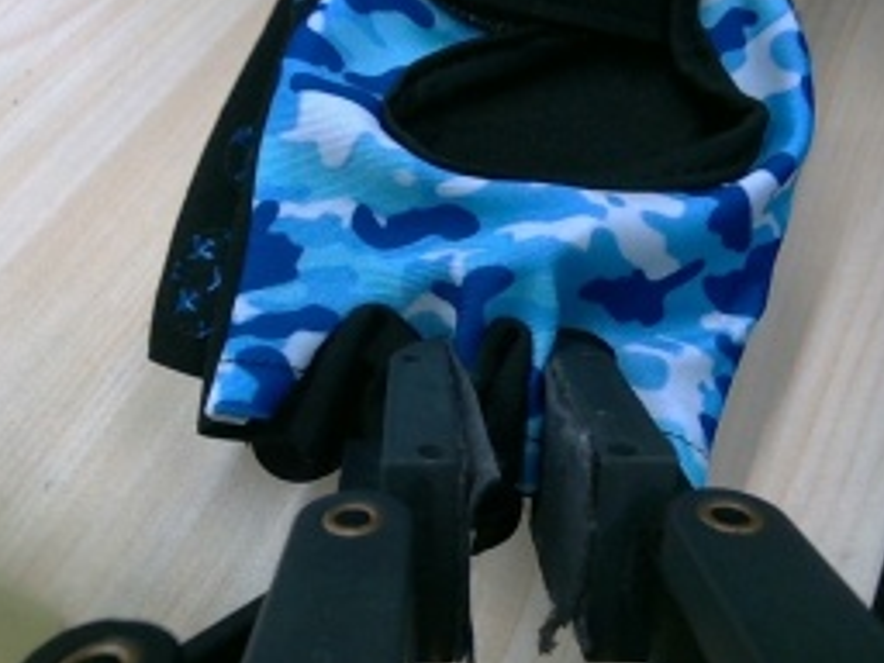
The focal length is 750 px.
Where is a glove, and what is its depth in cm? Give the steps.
Position in the image: (509, 143)
Opposite edges: (184, 210), (789, 210)
Apparent span = 789 - 184 = 605 px
Real span ≈ 8.4 cm
Distance = focal length * real span / apparent span = 750 * 8.4 / 605 = 10.4 cm
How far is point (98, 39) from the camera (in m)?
0.215
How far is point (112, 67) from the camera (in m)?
0.208
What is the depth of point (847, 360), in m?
0.142
